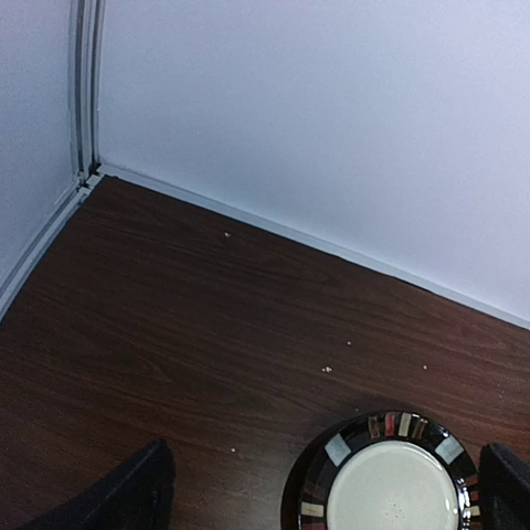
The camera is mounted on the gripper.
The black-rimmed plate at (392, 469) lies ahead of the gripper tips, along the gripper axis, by 173 millimetres.
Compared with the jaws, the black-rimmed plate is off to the right.
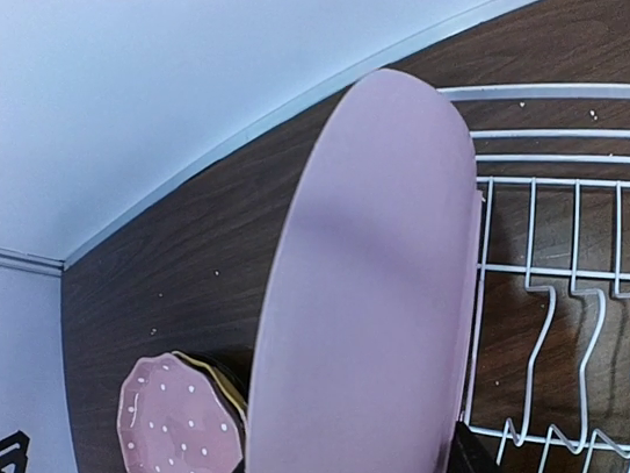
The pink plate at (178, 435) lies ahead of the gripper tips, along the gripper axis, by 154 millimetres.
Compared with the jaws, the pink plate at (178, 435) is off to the left.
